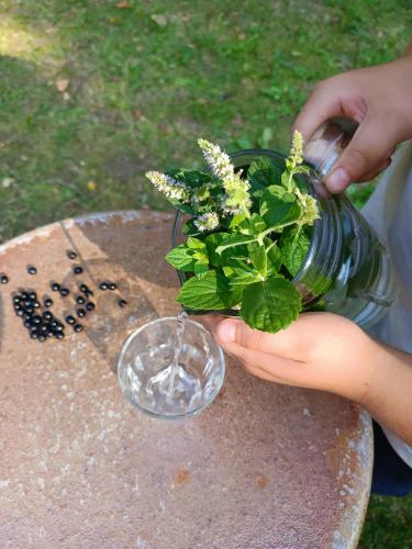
The physical width of the bouquet of herbs comes out to 6 inches.
In camera coordinates, the bouquet of herbs has a depth of 28 inches.
